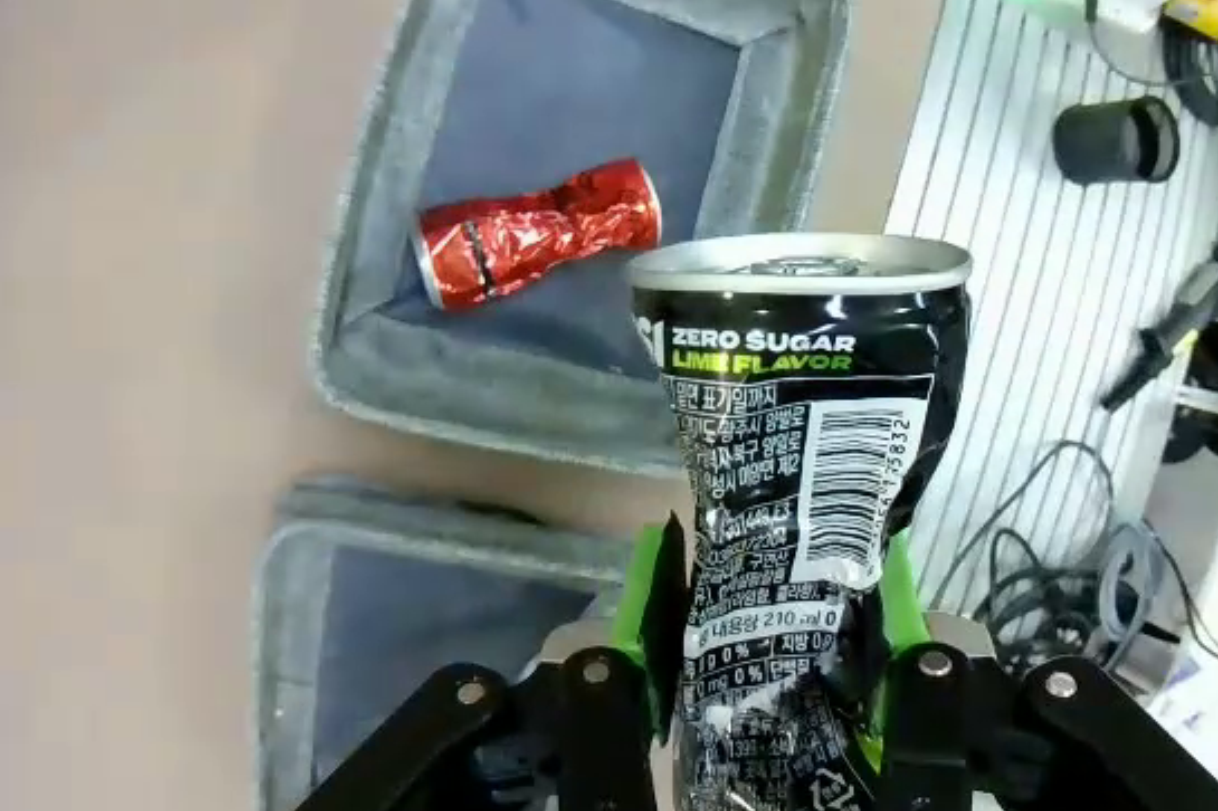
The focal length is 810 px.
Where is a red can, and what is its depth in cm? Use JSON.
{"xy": [483, 249], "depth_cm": 38.1}
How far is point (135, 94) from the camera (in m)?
0.351
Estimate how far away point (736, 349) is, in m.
0.111
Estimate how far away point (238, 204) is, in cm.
38.1
